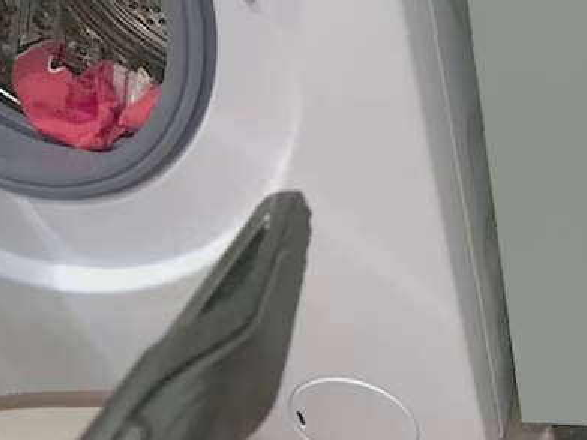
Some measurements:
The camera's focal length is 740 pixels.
Work out how far pixel (x=53, y=296) is from pixel (x=377, y=20).
(1) 71.5 cm (2) 126.7 cm (3) 22.8 cm (4) 40.4 cm
4
what depth is pixel (x=171, y=182) at
(1) 59.6 cm (2) 102.6 cm
1
Which one is closer to the lens, pixel (x=92, y=17) or pixel (x=581, y=153), in this image?
(1) pixel (x=581, y=153) (2) pixel (x=92, y=17)
1
pixel (x=219, y=197) vs pixel (x=66, y=119), which is further away
(1) pixel (x=219, y=197) (2) pixel (x=66, y=119)
2
Which of pixel (x=53, y=296) and pixel (x=377, y=20) is at the front, depth-wise?
(1) pixel (x=377, y=20) (2) pixel (x=53, y=296)
1
